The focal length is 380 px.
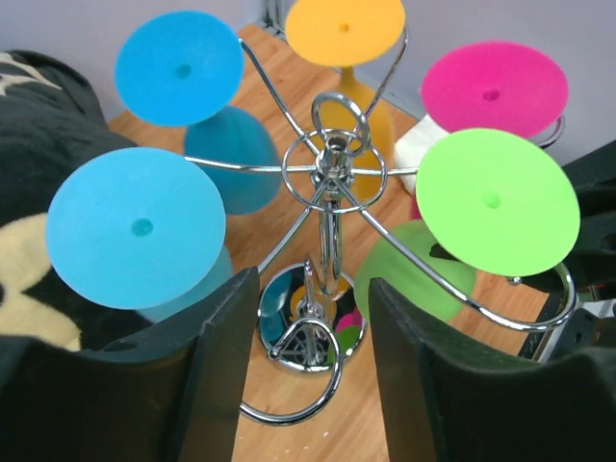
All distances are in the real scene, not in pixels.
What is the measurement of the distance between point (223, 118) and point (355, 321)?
0.30 meters

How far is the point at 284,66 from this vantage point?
699 millimetres

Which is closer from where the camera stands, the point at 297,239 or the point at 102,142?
the point at 102,142

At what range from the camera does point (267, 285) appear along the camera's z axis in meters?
0.49

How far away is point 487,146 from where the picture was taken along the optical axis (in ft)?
0.58

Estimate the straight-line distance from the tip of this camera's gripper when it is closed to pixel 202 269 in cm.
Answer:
5.0

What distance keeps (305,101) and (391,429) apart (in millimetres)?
633

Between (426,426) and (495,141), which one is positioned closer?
(426,426)

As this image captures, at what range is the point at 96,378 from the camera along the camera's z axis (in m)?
0.04

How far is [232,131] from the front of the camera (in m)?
0.28

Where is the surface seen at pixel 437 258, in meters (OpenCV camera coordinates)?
(0.075, 0.015, 0.229)

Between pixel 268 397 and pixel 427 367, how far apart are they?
0.42 metres

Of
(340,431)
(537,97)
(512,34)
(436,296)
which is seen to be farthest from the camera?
(512,34)

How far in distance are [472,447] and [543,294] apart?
54.6cm

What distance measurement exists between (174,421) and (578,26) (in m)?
0.61

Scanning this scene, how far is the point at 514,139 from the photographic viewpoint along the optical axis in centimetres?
17.8

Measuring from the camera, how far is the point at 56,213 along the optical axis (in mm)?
167

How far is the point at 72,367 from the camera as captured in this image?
1.61 inches

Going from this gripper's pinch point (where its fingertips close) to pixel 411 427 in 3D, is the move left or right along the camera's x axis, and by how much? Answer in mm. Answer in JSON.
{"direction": "right", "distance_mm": 21}

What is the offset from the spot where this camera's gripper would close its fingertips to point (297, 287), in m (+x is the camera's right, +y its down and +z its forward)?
(-0.020, 0.049, 0.335)

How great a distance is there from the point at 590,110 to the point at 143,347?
25.67 inches

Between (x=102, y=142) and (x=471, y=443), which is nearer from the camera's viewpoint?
(x=471, y=443)

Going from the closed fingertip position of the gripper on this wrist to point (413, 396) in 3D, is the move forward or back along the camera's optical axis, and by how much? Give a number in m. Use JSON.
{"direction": "back", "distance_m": 0.072}

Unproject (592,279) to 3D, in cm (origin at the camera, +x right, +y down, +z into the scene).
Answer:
(14.1, 2.3, 18.8)

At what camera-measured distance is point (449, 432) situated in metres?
0.06

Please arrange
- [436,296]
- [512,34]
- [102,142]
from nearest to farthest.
[436,296] < [102,142] < [512,34]

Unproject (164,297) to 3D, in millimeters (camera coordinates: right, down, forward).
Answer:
(-63, 26, 156)
